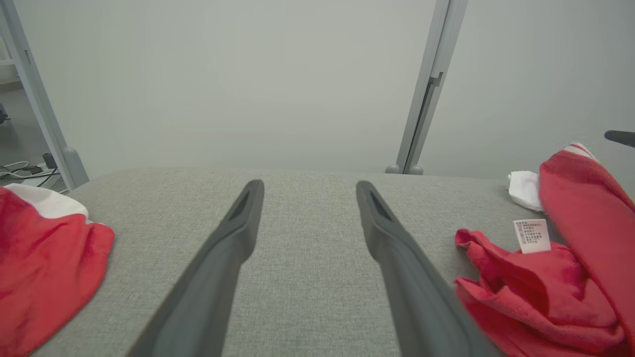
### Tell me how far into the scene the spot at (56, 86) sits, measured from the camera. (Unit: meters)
The camera is 0.606 m from the spot at (56, 86).

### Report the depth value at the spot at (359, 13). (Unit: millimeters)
It's about 535 mm away.

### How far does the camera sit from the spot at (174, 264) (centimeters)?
Its depth is about 22.1 cm.

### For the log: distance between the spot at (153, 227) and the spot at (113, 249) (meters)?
Just about 0.039 m.

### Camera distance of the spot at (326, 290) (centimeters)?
Depth: 20.6 cm.

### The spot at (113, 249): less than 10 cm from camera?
Nope

